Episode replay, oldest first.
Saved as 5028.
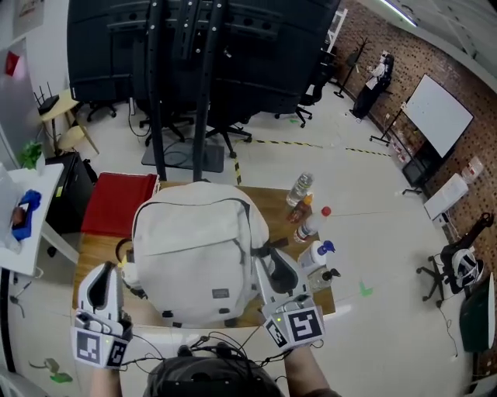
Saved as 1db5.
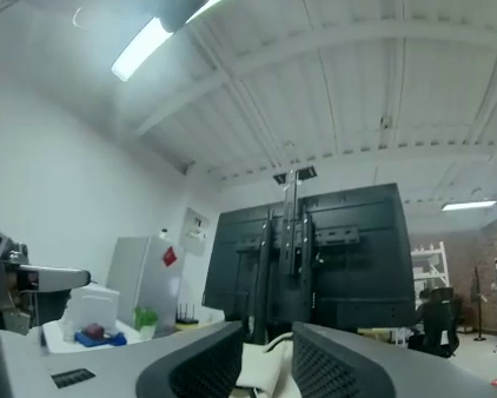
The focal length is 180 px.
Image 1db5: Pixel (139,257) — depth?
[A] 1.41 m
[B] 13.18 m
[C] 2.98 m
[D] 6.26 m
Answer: [A] 1.41 m
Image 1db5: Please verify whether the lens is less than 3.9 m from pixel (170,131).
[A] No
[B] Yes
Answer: [B] Yes
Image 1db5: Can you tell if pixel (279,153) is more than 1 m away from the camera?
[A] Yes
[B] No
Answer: [A] Yes
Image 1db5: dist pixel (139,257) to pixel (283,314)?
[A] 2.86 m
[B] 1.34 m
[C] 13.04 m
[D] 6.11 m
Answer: [B] 1.34 m
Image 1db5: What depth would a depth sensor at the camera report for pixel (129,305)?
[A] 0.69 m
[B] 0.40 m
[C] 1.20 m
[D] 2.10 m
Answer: [C] 1.20 m
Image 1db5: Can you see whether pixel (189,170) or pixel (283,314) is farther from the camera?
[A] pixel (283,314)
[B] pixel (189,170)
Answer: [B] pixel (189,170)
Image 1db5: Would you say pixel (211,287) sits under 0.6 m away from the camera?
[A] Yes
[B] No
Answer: [B] No
